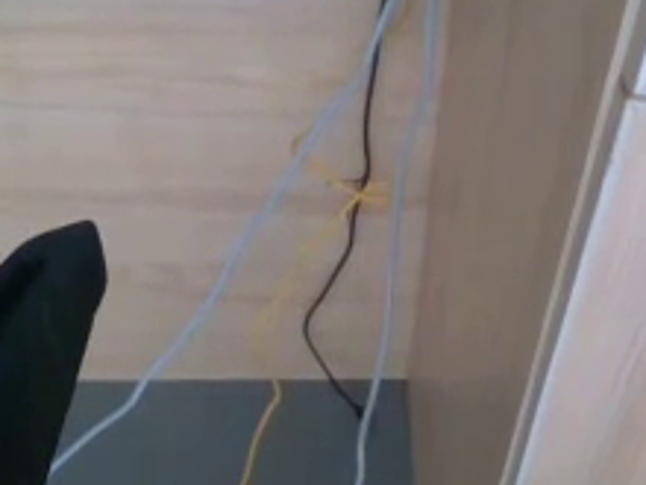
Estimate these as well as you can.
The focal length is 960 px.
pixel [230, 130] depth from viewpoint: 38.4 in
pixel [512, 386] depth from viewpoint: 22.3 in
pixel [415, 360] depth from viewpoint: 42.8 in
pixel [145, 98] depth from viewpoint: 37.5 in
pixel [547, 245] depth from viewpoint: 19.1 in
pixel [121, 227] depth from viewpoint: 41.9 in
